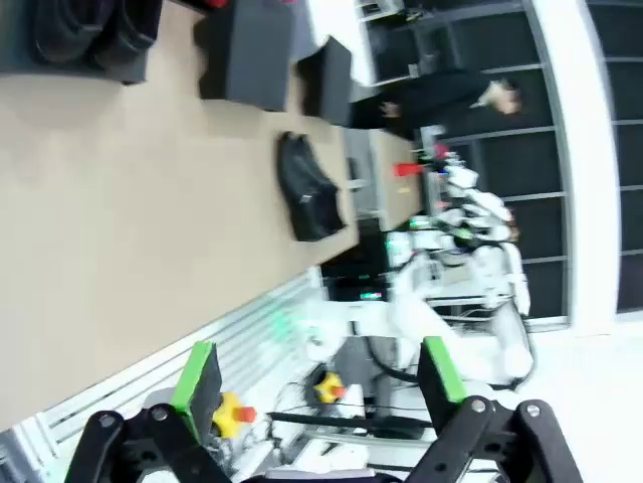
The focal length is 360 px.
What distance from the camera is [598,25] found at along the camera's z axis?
2.71 meters

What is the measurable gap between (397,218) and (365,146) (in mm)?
524

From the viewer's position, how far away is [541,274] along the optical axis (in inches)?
153.59

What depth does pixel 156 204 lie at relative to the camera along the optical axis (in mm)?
509

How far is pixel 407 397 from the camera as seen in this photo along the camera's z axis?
312.7 cm

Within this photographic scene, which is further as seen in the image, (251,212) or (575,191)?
(575,191)

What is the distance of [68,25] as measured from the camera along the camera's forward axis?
242mm

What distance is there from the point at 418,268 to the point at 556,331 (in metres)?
2.59

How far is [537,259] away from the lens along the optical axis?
3.90 meters

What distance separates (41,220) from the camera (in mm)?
336

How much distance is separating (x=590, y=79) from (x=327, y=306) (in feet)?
13.28

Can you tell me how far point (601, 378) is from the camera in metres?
2.52

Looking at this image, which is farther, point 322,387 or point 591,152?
point 591,152

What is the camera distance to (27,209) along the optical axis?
1.048 feet

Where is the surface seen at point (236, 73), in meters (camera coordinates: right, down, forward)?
(-0.151, -0.311, 0.594)

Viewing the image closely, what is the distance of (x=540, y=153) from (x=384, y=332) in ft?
12.43

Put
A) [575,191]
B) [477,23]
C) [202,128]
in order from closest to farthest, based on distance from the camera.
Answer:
[202,128]
[575,191]
[477,23]

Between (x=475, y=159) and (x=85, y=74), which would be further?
(x=475, y=159)

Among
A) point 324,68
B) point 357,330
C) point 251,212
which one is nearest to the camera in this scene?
point 251,212

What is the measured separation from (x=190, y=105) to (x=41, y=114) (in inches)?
11.43

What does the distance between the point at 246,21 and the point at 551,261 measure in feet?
14.43

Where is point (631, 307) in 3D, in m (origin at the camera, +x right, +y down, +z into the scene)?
(3.743, 0.726, 3.195)

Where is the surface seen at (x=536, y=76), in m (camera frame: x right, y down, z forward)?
(2.532, -1.999, 3.437)
